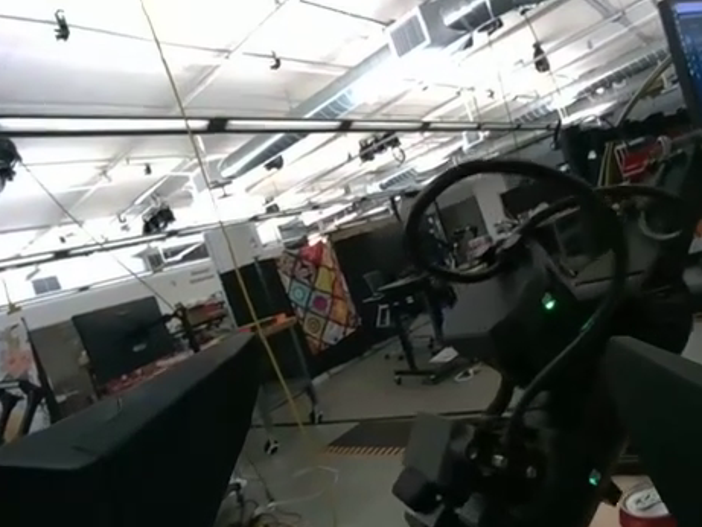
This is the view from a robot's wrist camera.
Which of pixel (261,440) and pixel (177,174) is at the front, depth-wise? Tell me briefly.
Pixel (261,440), I think.
What is the depth value of pixel (197,258)? Tell me briefly.
Maybe 524 cm.
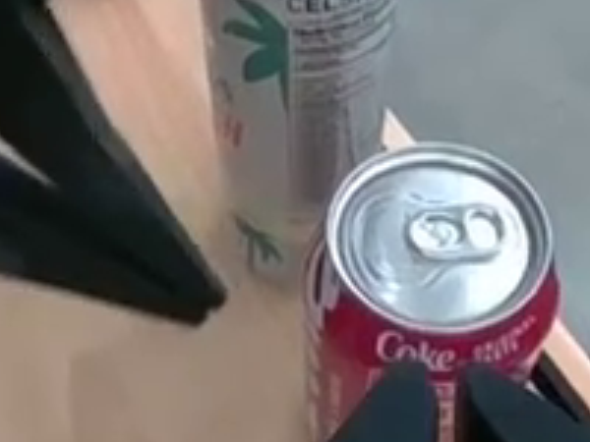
Which of pixel (110,266) and pixel (370,81) is at the front, depth-wise? Tell me briefly.
Pixel (110,266), I think.
What is the depth value of pixel (255,10)? Tell me briefly.
Maybe 24 cm.
